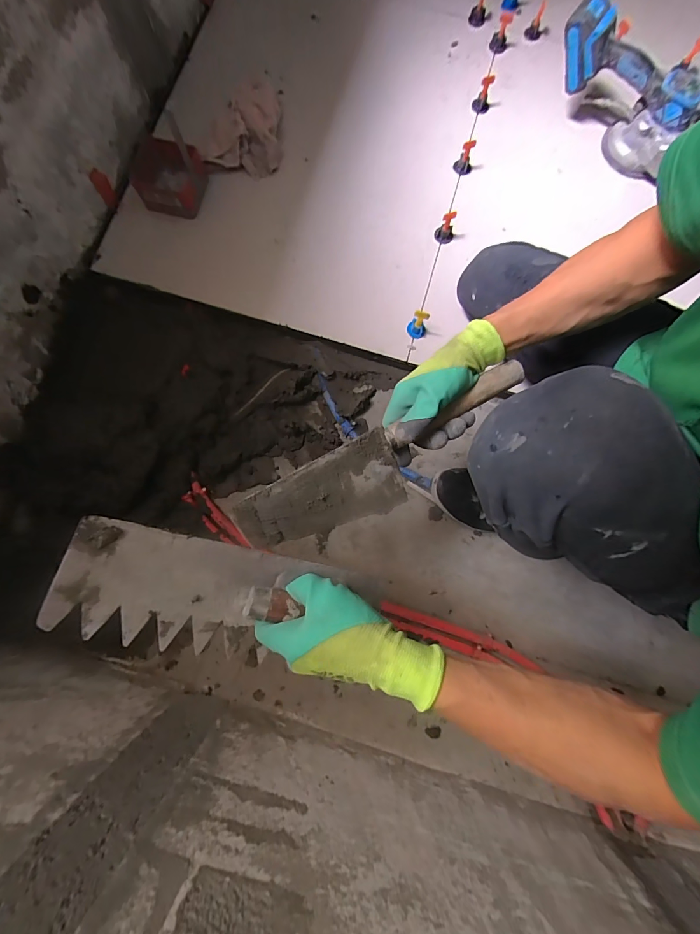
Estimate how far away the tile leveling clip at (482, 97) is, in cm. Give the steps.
Opposite edges: (494, 75), (476, 114)
Physical size ≈ 8.4 cm
Apparent size = √((494 - 476)² + (114 - 75)²) = 43 px
Focal length ≈ 360 px
Depth = focal length · physical size / apparent size = 360 · 8.4 / 43 = 70.3 cm
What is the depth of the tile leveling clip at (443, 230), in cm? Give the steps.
Opposite edges: (448, 212), (443, 244)
Physical size ≈ 5.9 cm
Apparent size = √((448 - 443)² + (244 - 212)²) = 32 px
Depth = focal length · physical size / apparent size = 360 · 5.9 / 32 = 66.4 cm
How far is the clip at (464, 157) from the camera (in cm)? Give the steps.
Opposite edges: (475, 140), (458, 175)
Physical size ≈ 7.3 cm
Apparent size = √((475 - 458)² + (175 - 140)²) = 39 px
Depth = focal length · physical size / apparent size = 360 · 7.3 / 39 = 67.4 cm
